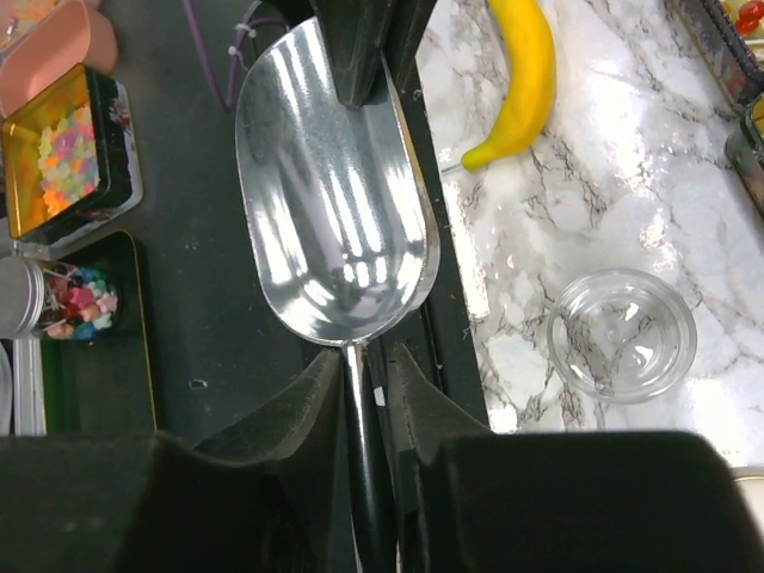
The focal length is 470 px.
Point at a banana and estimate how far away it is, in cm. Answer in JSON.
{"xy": [519, 71], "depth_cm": 34.6}
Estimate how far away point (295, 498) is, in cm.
6.1
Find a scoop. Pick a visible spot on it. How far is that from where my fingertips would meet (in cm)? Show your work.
Where the fingertips would meet: at (365, 351), depth ≈ 14.9 cm
Scoop: at (334, 215), depth ≈ 15.3 cm
Forward = object depth - fingertip depth = 15.3 - 14.9 = 0.4 cm
Right of the fingertips ≈ -1.0 cm
Down from the fingertips ≈ -4.4 cm
Total distance = √(forward² + right² + down²) = √(0.4² + (-1.0)² + (-4.4)²) = 4.5 cm
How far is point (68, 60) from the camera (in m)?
0.628
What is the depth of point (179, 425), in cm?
49.6
